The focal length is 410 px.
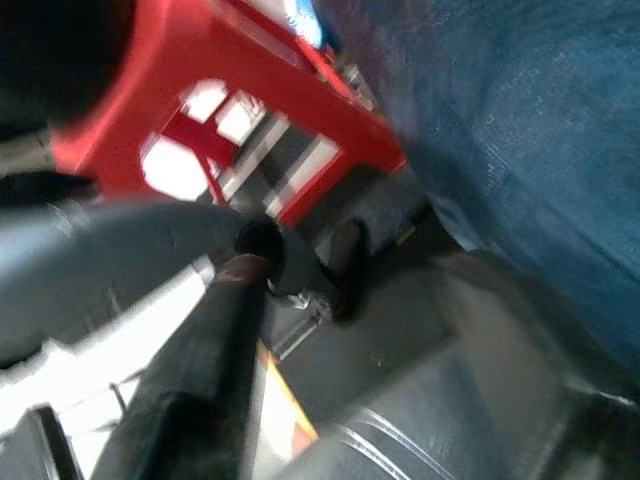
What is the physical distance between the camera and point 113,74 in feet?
1.408

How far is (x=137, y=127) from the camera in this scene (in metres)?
0.452

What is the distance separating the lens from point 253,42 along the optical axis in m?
0.421

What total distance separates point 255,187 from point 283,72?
1.521 feet

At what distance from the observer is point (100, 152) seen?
459mm

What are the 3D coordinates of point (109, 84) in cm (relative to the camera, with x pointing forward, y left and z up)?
(43.1, 22.6, 16.1)

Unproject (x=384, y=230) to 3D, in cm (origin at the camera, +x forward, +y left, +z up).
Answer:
(75.9, -11.8, 0.9)

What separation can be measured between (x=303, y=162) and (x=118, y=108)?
1.464 feet

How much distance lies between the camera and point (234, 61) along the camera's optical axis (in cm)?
42.8

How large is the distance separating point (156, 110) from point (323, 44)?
400 millimetres

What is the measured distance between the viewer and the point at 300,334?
2.707 ft

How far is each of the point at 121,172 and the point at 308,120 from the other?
9.45 inches

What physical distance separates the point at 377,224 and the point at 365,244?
0.044 metres

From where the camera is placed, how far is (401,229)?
0.744m

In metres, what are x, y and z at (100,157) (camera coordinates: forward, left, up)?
(0.463, 0.253, 0.089)

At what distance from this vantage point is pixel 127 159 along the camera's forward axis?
0.479 meters

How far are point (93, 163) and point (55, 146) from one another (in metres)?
0.057

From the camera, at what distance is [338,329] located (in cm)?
79.0
